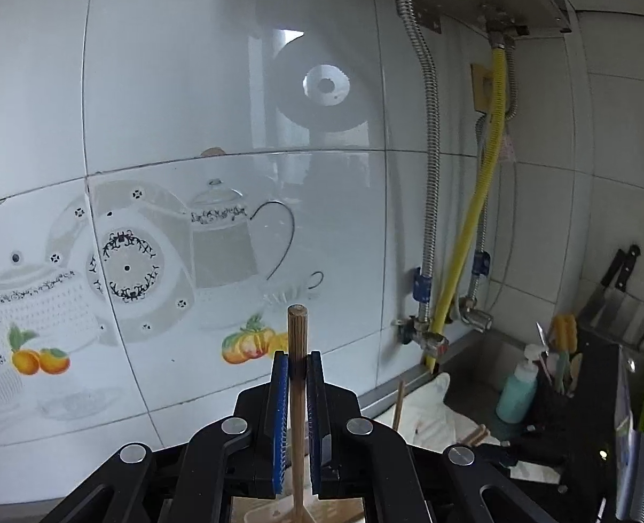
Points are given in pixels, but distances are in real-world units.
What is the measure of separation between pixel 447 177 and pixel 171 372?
462 mm

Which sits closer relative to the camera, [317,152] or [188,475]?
[188,475]

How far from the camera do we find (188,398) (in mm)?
320

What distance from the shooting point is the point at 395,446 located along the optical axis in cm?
6.9

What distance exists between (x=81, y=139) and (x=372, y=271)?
365 mm

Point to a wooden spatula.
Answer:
[297,413]

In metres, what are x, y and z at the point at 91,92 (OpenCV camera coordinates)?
(-0.189, -0.146, 0.199)

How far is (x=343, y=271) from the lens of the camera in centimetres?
39.9

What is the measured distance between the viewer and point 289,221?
0.341 m

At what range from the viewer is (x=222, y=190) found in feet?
0.959

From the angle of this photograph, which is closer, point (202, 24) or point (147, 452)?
point (147, 452)

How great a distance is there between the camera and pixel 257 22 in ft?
0.858

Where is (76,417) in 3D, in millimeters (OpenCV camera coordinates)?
(-256, 162, 245)

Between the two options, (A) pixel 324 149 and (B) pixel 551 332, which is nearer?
(A) pixel 324 149

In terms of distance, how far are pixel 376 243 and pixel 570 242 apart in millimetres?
390

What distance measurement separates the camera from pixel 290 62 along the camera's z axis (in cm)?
29.4

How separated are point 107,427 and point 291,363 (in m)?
0.303

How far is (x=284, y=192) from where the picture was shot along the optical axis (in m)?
0.329
